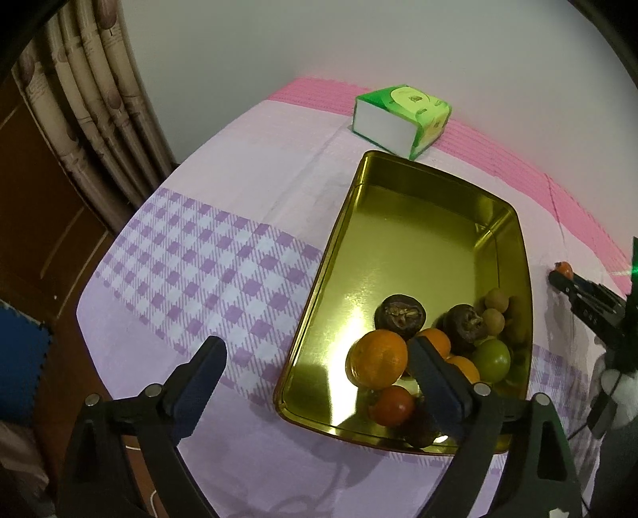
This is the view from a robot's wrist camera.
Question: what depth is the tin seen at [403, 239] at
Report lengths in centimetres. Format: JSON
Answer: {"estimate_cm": 22.4}

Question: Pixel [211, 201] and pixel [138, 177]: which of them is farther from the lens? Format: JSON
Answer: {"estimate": "pixel [138, 177]"}

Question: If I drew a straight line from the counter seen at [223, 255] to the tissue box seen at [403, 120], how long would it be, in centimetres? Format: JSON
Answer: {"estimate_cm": 25.4}

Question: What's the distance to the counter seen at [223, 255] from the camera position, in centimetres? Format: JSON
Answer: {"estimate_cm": 21.3}

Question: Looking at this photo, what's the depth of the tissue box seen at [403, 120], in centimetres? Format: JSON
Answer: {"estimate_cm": 24.2}

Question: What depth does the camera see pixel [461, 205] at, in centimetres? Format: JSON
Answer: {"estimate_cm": 22.9}

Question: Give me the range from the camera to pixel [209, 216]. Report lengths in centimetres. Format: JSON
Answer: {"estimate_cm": 23.3}

